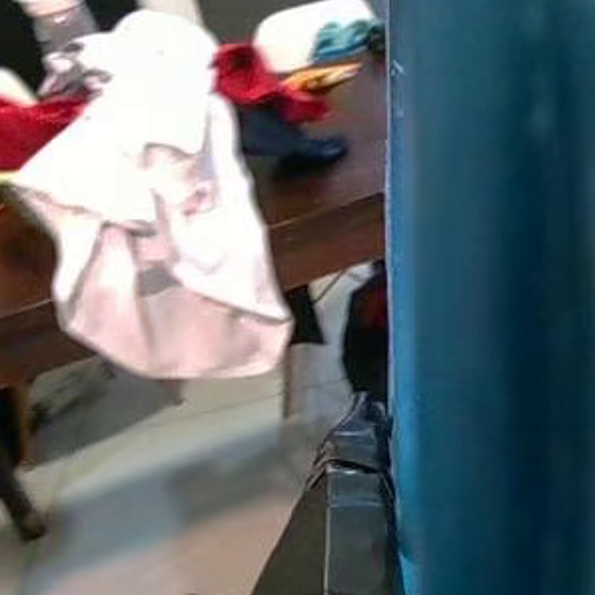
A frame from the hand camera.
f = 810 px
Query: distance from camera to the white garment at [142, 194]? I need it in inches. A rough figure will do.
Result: 28 in
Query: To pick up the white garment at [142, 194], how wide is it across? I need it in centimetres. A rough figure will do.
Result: 18 cm
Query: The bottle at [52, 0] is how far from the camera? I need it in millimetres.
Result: 1097 mm
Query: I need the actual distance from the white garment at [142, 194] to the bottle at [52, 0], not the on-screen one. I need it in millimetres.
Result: 548 mm
